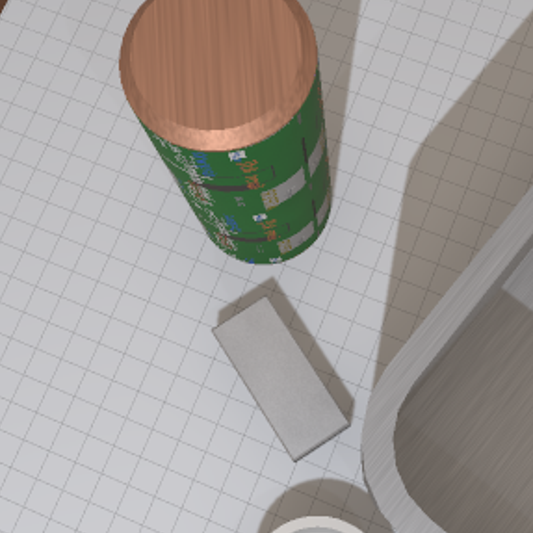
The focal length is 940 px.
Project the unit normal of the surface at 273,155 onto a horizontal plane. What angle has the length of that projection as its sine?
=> 90 degrees.
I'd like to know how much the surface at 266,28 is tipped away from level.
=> 0 degrees.
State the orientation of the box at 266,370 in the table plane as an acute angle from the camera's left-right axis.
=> 58 degrees.
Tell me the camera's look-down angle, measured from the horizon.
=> 75 degrees.
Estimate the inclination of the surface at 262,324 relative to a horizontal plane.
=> 0 degrees.
